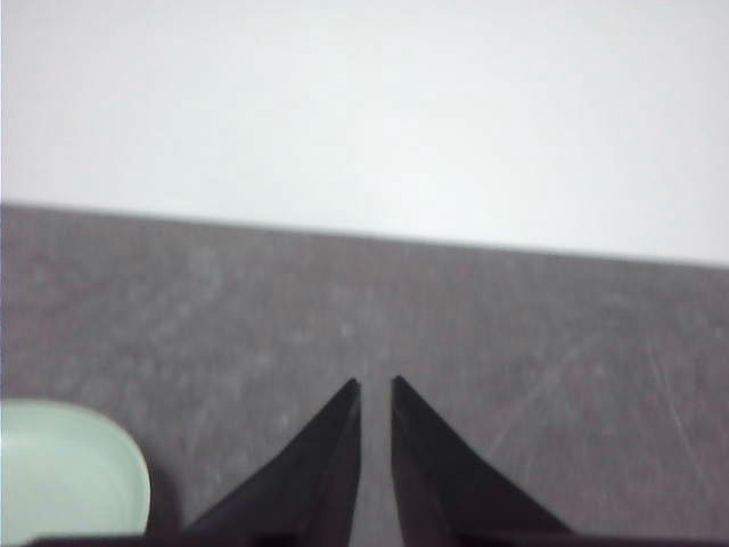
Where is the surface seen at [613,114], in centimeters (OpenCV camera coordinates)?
(29.6, -19.5, 63.7)

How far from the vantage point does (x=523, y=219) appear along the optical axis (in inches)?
27.69

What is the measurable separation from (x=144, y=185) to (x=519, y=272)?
0.528 metres

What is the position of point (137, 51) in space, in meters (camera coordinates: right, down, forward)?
(-0.298, -0.278, 0.650)

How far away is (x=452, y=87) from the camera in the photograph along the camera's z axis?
25.15 inches

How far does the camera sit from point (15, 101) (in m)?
0.690

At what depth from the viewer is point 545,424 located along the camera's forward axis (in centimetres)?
38.1

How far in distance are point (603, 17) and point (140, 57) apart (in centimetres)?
56.3

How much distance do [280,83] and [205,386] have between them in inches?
16.45

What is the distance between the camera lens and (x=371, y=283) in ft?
1.947

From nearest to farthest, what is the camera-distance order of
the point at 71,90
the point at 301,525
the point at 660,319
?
the point at 301,525, the point at 660,319, the point at 71,90

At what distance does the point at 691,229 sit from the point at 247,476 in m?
0.652

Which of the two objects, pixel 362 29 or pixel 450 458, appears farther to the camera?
pixel 362 29

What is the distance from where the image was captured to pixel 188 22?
63.1 centimetres

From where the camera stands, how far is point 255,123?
676mm

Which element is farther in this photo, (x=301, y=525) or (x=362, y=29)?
(x=362, y=29)

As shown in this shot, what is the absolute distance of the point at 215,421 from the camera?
14.12 inches
